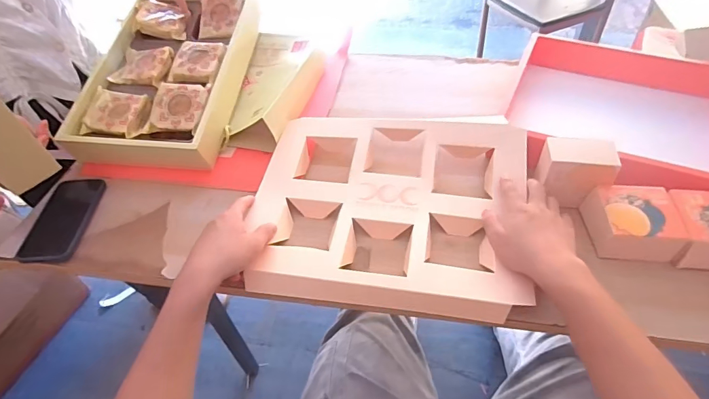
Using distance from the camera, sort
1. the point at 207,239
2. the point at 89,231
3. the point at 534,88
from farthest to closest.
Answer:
the point at 534,88, the point at 89,231, the point at 207,239

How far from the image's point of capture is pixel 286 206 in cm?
62.6

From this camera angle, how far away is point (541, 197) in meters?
0.56

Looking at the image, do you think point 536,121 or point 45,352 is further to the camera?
point 45,352

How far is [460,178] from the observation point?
0.65m

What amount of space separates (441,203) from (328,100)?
1.123 ft

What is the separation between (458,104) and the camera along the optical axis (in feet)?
2.52

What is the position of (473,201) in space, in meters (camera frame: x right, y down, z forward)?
(0.168, 0.002, 0.597)

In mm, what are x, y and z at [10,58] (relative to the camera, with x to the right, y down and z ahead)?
(-532, -219, 653)

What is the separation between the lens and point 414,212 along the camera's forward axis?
59.4 centimetres

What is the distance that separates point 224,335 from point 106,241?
1.623ft

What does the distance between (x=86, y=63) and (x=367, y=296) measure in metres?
0.64

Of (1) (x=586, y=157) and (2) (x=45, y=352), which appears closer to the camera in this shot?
(1) (x=586, y=157)

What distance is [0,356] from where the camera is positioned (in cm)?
106.4

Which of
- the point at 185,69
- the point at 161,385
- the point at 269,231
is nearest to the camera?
the point at 161,385

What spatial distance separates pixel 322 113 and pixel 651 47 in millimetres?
1278

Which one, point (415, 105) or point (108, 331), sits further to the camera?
point (108, 331)

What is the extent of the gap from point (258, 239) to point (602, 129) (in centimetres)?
74.9

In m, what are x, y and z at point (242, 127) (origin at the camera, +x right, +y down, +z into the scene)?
(-0.194, -0.125, 0.731)

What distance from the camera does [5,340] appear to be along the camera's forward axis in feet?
3.46

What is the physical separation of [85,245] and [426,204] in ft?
1.62

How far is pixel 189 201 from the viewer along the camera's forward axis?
657 mm

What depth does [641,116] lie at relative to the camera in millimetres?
820
